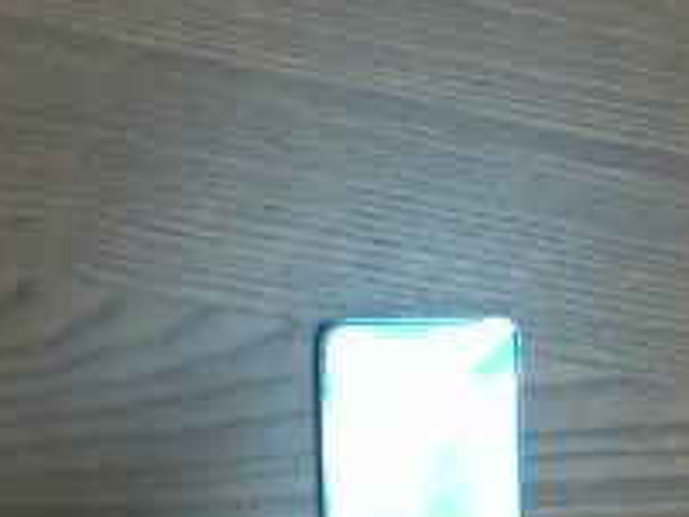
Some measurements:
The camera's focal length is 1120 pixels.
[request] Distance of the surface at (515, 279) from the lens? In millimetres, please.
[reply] 428
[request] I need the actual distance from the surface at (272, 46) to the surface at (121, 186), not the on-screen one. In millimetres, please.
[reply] 76
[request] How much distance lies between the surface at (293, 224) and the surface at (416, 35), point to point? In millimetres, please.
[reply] 88
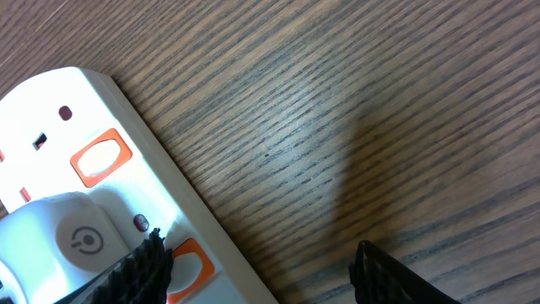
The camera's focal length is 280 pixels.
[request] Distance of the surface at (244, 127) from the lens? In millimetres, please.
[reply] 116
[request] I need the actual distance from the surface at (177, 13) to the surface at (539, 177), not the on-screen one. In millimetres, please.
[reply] 149
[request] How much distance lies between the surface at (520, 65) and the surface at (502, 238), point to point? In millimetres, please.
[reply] 58
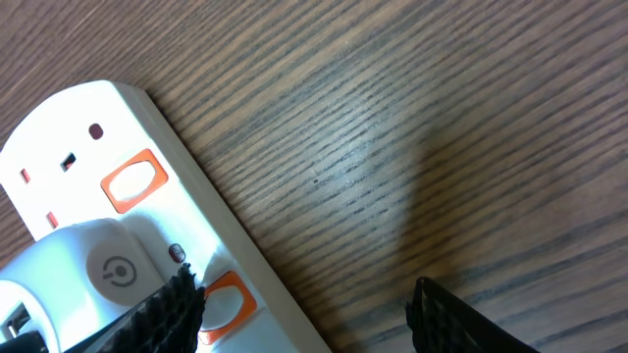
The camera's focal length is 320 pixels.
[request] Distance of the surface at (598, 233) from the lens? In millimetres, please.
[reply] 94
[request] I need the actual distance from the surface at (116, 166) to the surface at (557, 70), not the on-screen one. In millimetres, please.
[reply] 149
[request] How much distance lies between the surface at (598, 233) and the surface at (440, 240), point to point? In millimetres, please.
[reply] 45
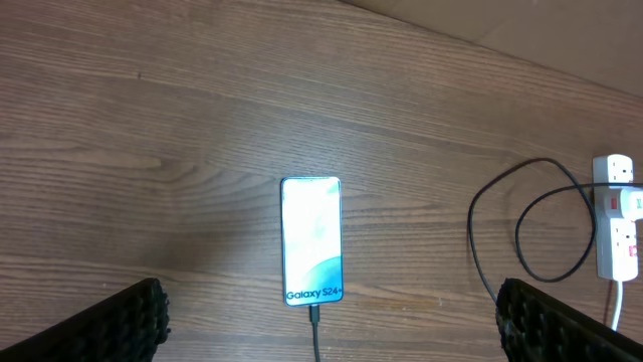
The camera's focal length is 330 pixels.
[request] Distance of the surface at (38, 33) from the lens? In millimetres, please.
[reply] 348
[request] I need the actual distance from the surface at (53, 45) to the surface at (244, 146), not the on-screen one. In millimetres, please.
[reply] 228
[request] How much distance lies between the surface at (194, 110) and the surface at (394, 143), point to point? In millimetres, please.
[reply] 263
